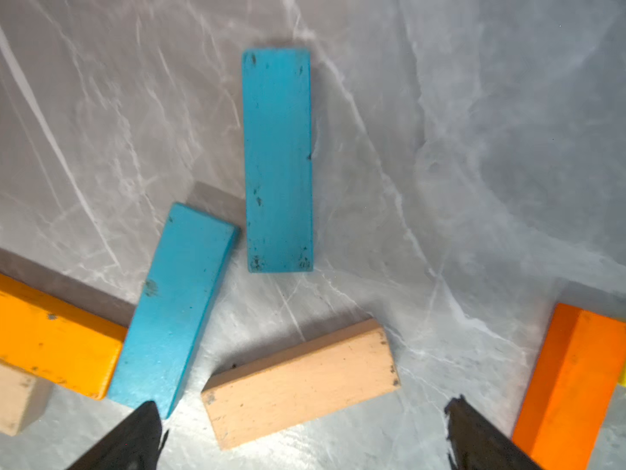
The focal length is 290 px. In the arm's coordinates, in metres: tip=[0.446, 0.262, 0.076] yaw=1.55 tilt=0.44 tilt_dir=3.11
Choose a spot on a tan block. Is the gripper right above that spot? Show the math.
Tan block: at (301, 384)
Spot straight below the gripper: (306, 365)
Offset right in the picture ~ -0.002 m
Offset up in the picture ~ -0.008 m
Picture right, in the arm's axes = (cos(yaw), sin(yaw)) = (cos(1.55), sin(1.55)) = (0.021, 1.000)
Picture up, in the arm's axes = (-sin(yaw), cos(yaw)) = (-1.000, 0.021)
Move = offset right * picture right + offset up * picture up = -0.002 * (0.021, 1.000) + (-0.008) * (-1.000, 0.021) = (0.008, -0.002) m
Target = tip + move = (0.446, 0.262) + (0.008, -0.002) = (0.454, 0.260) m
Length of the move = sqrt(0.008**2 + (-0.002)**2) = 0.008 m
Lined up (within 0.02 m)? 0.008 < 0.02, so yes
